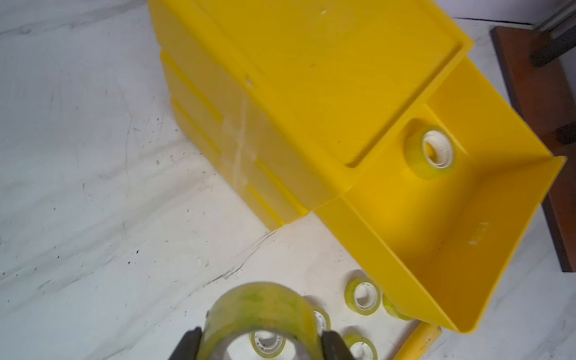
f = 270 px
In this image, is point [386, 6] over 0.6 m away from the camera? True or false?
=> false
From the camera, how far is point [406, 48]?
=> 0.233 m
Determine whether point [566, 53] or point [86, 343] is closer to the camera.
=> point [86, 343]
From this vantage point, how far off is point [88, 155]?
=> 0.345 m
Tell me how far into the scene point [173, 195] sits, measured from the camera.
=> 0.361 m
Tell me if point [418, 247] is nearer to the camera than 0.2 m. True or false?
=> false
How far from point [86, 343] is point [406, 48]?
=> 0.435 m
